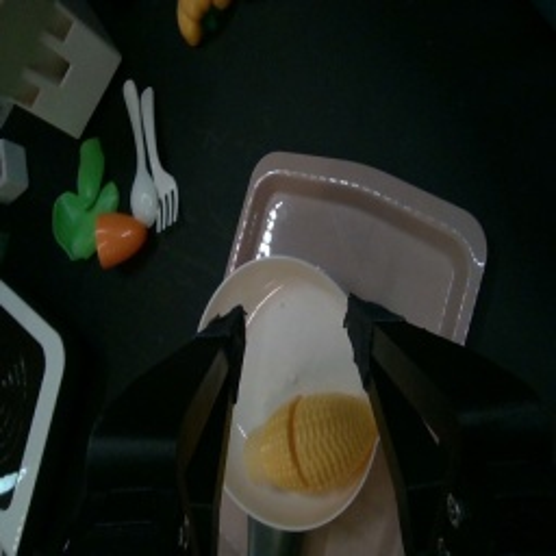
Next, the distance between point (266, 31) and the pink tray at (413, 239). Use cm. about 18.1 cm
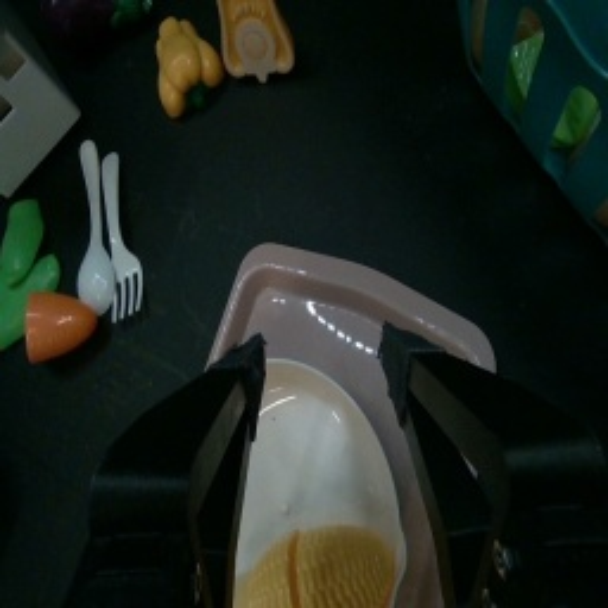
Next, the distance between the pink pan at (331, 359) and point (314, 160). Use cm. about 10.7 cm
